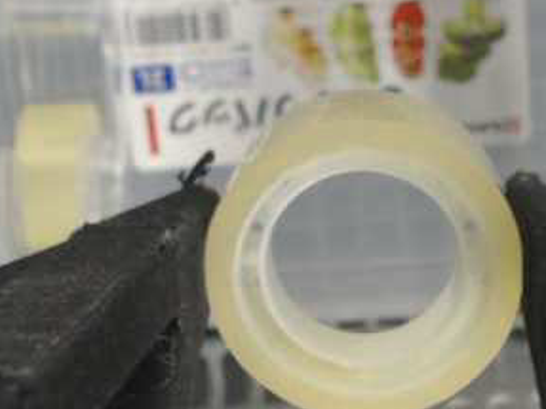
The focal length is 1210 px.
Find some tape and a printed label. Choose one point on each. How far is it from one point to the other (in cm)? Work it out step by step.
Tape: pixel (326, 370), depth ≈ 15.5 cm
Printed label: pixel (215, 52), depth ≈ 34.0 cm
Difference across the image ≈ 6.9 cm
Depth difference = 34.0 − 15.5 = 18.5 cm
Distance = √(difference across the image² + depth difference²) = √(6.9² + 18.5²) = 19.7 cm
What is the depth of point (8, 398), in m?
0.094
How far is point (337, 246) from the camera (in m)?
0.352
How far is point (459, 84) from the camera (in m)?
0.341
